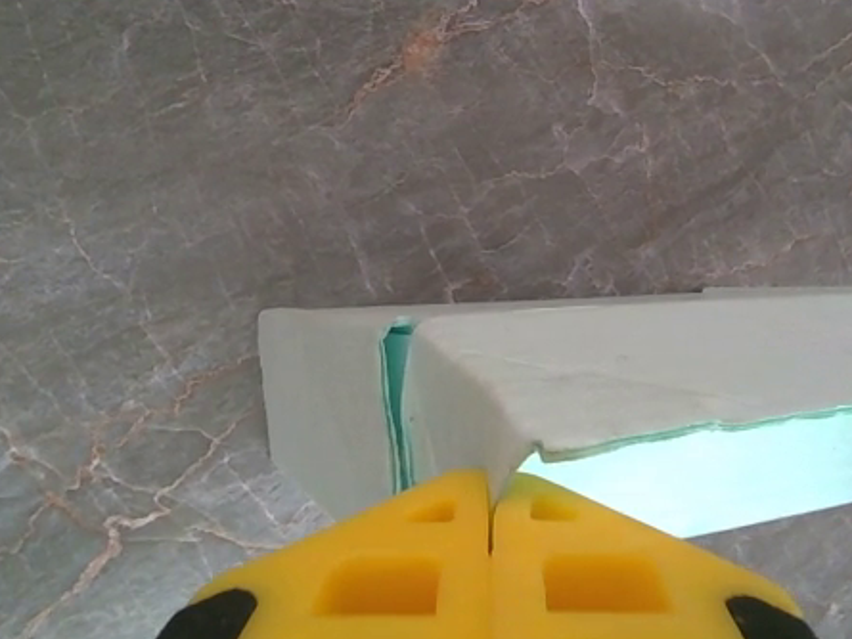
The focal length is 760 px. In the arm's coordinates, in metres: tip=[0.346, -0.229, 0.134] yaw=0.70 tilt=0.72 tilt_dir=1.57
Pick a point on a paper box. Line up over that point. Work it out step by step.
Paper box: at (380, 414)
Where the gripper would land: (366, 447)
Gap right in the image ≈ 0.003 m
Gap up in the image ≈ 0.005 m
Image right, in the arm's axes = (cos(yaw), sin(yaw)) = (cos(0.70), sin(0.70)) = (0.765, 0.644)
Image up, in the arm's axes = (-sin(yaw), cos(yaw)) = (-0.644, 0.765)
Move = gap right * image right + gap up * image up = 0.003 * (0.765, 0.644) + 0.005 * (-0.644, 0.765) = (-0.001, 0.006) m
Target = tip + move = (0.346, -0.229) + (-0.001, 0.006) = (0.345, -0.223) m
Length of the move = sqrt((-0.001)^2 + 0.006^2) = 0.006 m
Lined up to begin with (within 0.02 m)? 0.006 < 0.02, so yes
